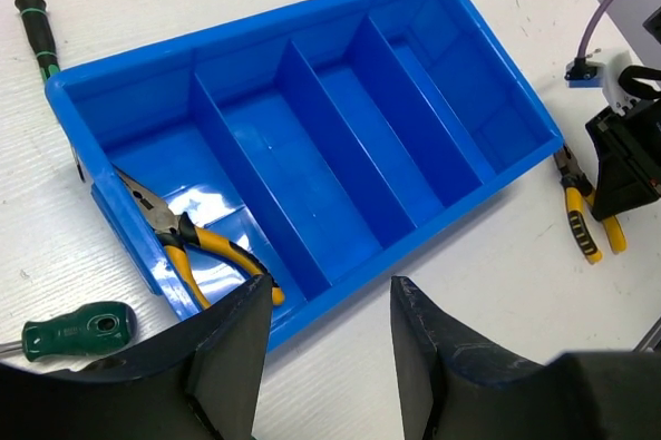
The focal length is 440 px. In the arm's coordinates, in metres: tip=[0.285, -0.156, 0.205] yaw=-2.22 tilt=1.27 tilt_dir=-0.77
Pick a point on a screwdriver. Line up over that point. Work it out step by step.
Screwdriver: at (99, 328)
Going straight down, the gripper lands at: (241, 346)
Offset right in the picture ≈ -0.091 m
Offset up in the picture ≈ 0.004 m
Picture right, in the arm's axes = (cos(yaw), sin(yaw)) = (cos(-2.22), sin(-2.22)) = (-0.605, -0.797)
Picture up, in the arm's axes = (-sin(yaw), cos(yaw)) = (0.797, -0.605)
Move = offset right × picture right + offset up × picture up = -0.091 × (-0.605, -0.797) + 0.004 × (0.797, -0.605) = (0.058, 0.070) m
Target = tip + move = (0.285, -0.156) + (0.058, 0.070) = (0.343, -0.086) m
Distance to move = √(0.058² + 0.070²) = 0.091 m
Already lined up (within 0.02 m)? 0.091 ≥ 0.02, so no
